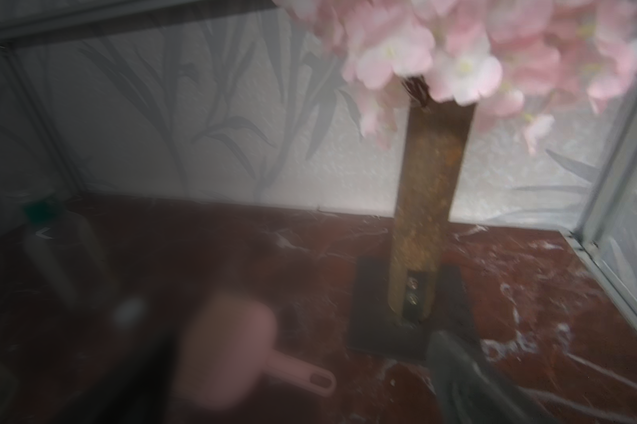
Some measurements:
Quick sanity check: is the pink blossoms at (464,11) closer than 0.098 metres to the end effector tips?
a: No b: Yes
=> a: No
